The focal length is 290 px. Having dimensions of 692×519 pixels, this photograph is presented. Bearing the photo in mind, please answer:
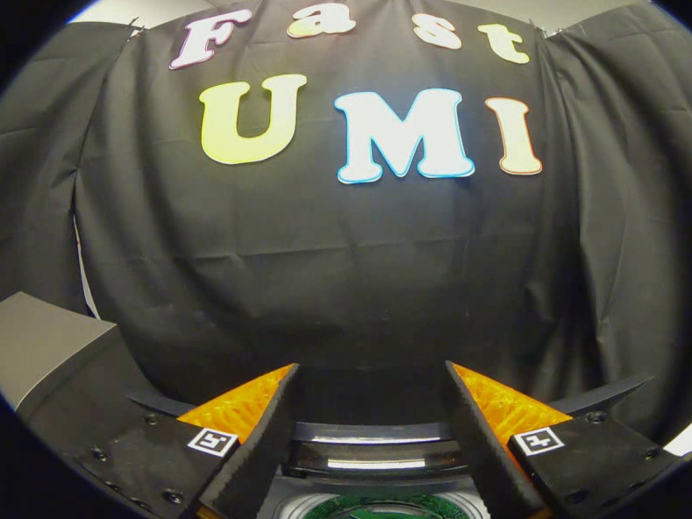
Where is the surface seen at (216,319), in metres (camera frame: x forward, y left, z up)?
(0.791, 0.396, -0.205)

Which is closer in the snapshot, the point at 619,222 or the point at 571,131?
the point at 619,222

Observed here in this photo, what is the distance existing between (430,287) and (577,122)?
839 millimetres

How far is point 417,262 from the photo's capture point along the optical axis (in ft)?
2.43

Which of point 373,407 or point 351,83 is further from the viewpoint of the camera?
point 373,407

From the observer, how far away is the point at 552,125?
684 millimetres

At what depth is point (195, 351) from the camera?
80.0 centimetres

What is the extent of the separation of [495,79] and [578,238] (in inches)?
25.86

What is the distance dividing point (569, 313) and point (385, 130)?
862 millimetres

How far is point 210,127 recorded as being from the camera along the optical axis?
70.3 centimetres

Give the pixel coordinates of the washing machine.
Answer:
(380,458)

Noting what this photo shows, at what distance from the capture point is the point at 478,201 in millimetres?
716

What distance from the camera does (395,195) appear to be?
717mm

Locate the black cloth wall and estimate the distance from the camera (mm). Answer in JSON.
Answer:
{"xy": [353, 282], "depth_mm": 756}

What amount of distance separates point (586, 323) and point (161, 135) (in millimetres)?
1442

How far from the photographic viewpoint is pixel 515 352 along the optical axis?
0.82 meters

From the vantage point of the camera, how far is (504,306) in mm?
776

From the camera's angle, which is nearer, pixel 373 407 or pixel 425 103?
pixel 425 103

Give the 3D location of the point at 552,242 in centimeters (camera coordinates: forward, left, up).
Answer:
(73.0, -63.8, 6.3)
